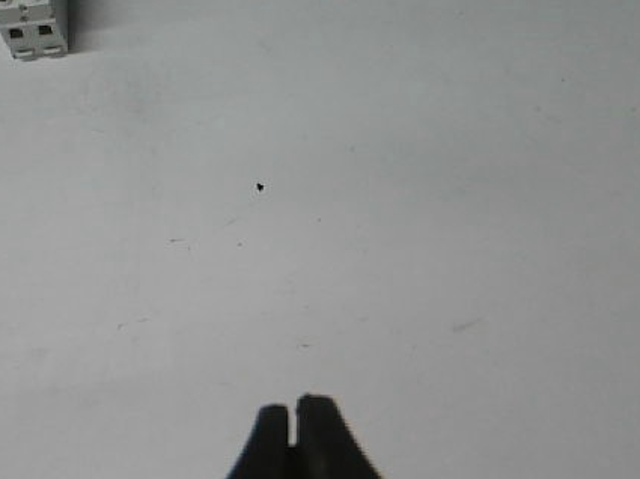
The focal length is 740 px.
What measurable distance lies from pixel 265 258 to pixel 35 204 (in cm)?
13.6

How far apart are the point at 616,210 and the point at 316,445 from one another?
14.64 inches

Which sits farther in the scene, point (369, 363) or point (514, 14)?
point (514, 14)

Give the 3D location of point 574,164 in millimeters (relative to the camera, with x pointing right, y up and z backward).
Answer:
(148, 43, -442)

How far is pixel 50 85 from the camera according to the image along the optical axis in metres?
0.463

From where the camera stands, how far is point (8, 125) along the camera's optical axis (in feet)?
1.463

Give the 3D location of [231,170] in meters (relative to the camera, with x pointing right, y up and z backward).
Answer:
(-0.052, 0.040, -0.433)

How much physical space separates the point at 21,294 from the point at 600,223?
0.318m

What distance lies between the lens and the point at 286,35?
1.604 feet

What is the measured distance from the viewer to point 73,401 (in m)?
0.361

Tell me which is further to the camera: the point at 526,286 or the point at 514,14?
the point at 514,14

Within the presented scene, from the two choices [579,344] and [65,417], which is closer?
[65,417]

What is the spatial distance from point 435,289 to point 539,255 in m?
0.062

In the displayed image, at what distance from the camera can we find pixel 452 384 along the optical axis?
371 millimetres

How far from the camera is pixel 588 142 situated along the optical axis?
0.450 metres

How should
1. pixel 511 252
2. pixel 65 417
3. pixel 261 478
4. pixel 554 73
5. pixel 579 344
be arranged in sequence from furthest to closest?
1. pixel 554 73
2. pixel 511 252
3. pixel 579 344
4. pixel 65 417
5. pixel 261 478

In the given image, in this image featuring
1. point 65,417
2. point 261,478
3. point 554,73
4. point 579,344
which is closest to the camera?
point 261,478

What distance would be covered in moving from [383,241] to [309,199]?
0.049 metres

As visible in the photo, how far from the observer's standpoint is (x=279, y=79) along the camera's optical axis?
1.543 ft

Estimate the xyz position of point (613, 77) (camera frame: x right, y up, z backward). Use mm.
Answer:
(183, 101, -476)

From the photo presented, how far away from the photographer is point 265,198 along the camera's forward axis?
0.425 metres

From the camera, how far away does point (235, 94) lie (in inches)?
18.23

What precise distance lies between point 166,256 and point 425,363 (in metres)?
0.150
